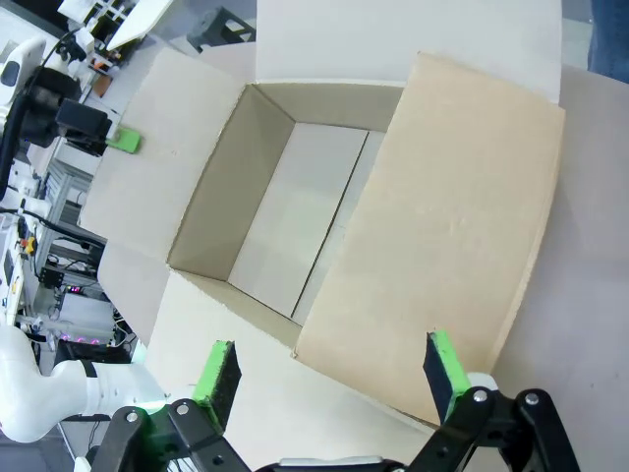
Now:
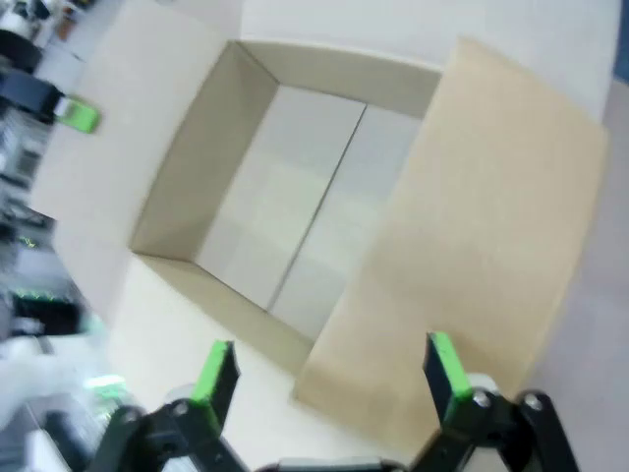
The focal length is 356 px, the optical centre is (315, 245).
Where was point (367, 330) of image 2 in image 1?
[355, 299]
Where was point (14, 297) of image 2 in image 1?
[59, 341]
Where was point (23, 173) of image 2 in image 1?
[68, 222]
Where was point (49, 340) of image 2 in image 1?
[93, 365]
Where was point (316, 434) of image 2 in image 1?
[325, 412]
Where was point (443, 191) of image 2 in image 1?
[411, 177]
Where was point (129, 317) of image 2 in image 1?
[166, 325]
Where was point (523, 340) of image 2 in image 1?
[501, 302]
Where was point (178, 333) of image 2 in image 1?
[208, 333]
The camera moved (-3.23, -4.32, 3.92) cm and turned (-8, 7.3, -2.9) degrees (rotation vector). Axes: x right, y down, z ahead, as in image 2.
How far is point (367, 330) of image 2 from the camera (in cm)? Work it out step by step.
Match in image 1: (355, 299)
Lens distortion: small
Corrected for the turn = (355, 299) rotated by (8, -7.3, 2.9) degrees = (308, 249)
Parallax in y = 249 - 330 = -81 px
Pixels from centre = 249 - 245 = 4 px
Depth = (focal length · move down - pixels from centre · move ahead) / parallax = (356 · (-4.32) - 4 · 3.92) / (-81) = (-1537.92 - 15.68) / (-81) = -1553.6 / (-81) = 19.2 cm
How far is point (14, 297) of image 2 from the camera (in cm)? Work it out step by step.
Match in image 1: (59, 341)
Lens distortion: too large to triangulate
Depth ≈ 147.4 cm
